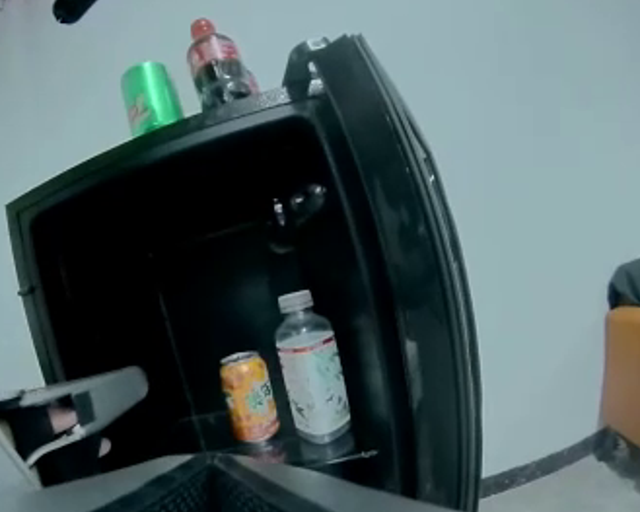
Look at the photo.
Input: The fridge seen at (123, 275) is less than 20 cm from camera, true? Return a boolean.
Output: False
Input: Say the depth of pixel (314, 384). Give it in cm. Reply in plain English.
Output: Its depth is about 31.3 cm.
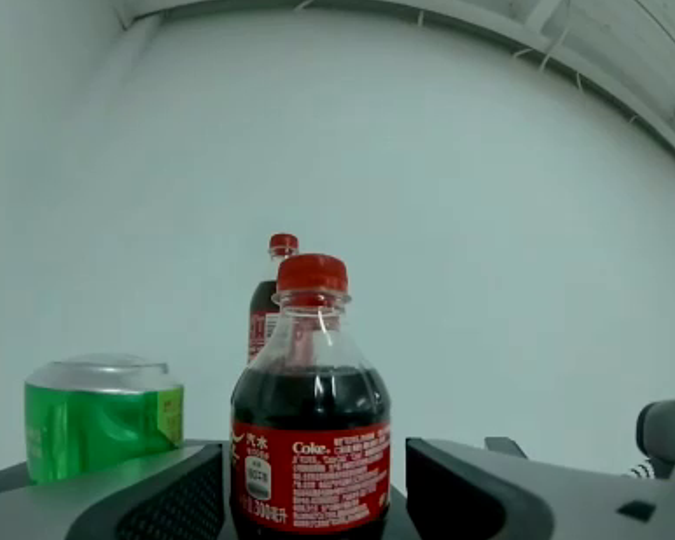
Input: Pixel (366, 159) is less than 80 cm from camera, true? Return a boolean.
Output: True
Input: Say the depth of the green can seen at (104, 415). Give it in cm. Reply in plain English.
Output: Its depth is about 5.5 cm.
